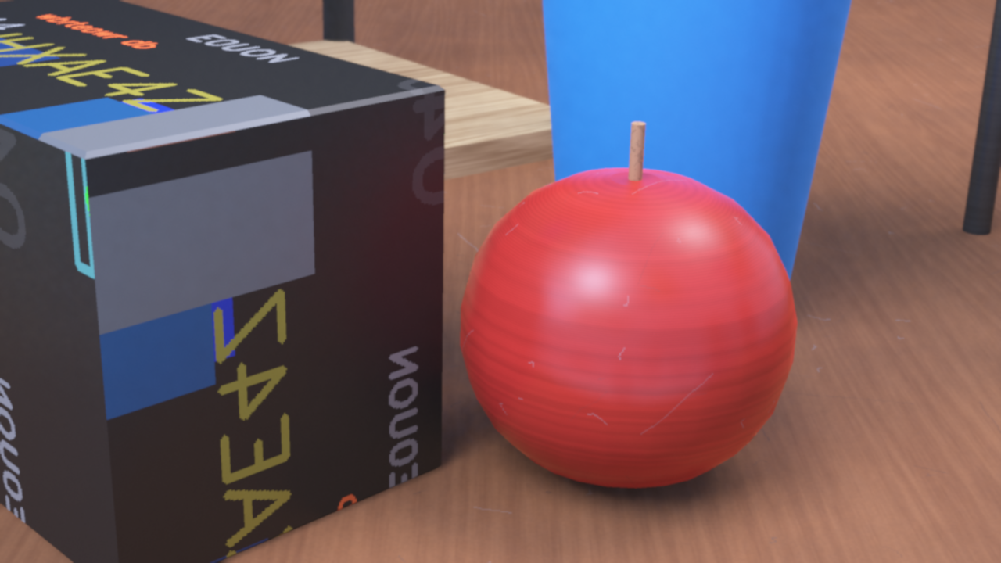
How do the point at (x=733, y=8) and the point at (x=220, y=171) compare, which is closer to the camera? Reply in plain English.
Of the two, the point at (x=733, y=8) and the point at (x=220, y=171), the one nearest the camera is the point at (x=220, y=171).
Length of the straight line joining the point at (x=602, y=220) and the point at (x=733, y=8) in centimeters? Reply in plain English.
Straight-line distance, the point at (x=602, y=220) to the point at (x=733, y=8): 7.2 centimetres.
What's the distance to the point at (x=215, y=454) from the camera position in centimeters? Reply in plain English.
The depth of the point at (x=215, y=454) is 22.7 centimetres.
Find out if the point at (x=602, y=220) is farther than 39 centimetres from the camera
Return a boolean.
false
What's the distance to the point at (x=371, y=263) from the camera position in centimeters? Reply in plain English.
The point at (x=371, y=263) has a depth from the camera of 24.0 centimetres.
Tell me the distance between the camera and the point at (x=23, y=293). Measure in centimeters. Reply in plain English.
The range from the camera to the point at (x=23, y=293) is 22.2 centimetres.
